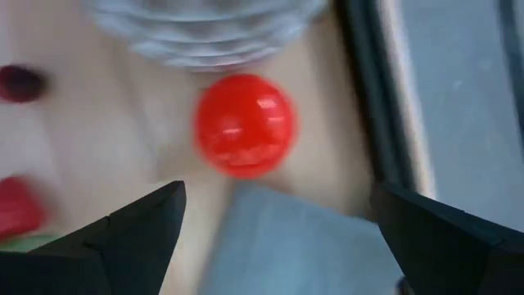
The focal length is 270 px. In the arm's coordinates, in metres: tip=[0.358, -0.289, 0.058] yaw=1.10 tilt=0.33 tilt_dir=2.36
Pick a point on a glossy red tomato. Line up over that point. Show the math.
Glossy red tomato: pixel (244, 120)
Going straight down, the gripper lands at: (268, 171)
Error right in the image ≈ -0.017 m
Error up in the image ≈ 0.031 m
Image right, in the arm's axes = (cos(yaw), sin(yaw)) = (cos(1.10), sin(1.10)) = (0.454, 0.891)
Image up, in the arm's axes = (-sin(yaw), cos(yaw)) = (-0.891, 0.454)
Move = error right · image right + error up · image up = -0.017 · (0.454, 0.891) + 0.031 · (-0.891, 0.454) = (-0.035, -0.001) m
Target = tip + move = (0.358, -0.289) + (-0.035, -0.001) = (0.323, -0.290) m
Distance to move = √((-0.035)² + (-0.001)²) = 0.035 m
Lined up before moving (within 0.02 m)? 0.035 ≥ 0.02, so no
